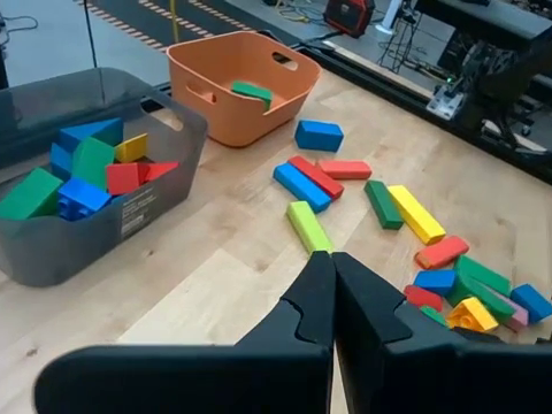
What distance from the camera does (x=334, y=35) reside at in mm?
3484

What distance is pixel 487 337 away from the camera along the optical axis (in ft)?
1.075

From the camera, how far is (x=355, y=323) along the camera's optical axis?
0.242 feet

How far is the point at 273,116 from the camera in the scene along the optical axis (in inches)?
18.98

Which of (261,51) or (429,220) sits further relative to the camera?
(261,51)

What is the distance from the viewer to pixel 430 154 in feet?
2.007

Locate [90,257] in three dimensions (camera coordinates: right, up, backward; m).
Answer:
(-0.148, -0.040, -0.302)

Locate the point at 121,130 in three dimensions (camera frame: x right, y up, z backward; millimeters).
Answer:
(-169, 83, -414)

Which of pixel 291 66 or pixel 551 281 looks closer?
pixel 551 281

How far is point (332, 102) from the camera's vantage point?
660 millimetres

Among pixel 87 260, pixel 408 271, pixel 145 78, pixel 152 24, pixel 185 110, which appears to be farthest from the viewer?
pixel 152 24

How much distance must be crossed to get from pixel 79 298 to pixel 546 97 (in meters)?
1.171

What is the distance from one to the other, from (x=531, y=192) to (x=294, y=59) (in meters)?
0.452

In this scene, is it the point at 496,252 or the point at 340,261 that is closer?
the point at 340,261

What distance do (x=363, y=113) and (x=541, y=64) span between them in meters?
0.268

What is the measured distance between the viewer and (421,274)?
387mm

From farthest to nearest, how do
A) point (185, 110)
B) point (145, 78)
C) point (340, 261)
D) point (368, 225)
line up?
point (145, 78) → point (368, 225) → point (185, 110) → point (340, 261)

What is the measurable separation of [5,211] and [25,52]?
2.267 meters

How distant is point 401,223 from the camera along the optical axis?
0.435 meters

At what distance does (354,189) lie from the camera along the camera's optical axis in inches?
18.97

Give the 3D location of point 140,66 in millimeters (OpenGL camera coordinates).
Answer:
(-806, 842, -2260)
